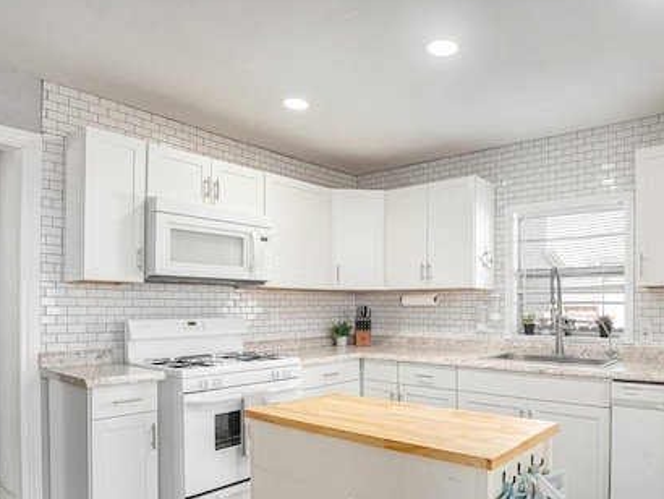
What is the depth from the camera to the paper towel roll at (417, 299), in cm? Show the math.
Edges: (399, 300), (439, 299)
True span across the line of sight ≈ 32.8 cm
Apparent span = √((439 - 399)² + (300 - 299)²) = 40 px
Focal length ≈ 540 px
Depth = focal length × true span / apparent span = 540 × 32.8 / 40 = 442.8 cm
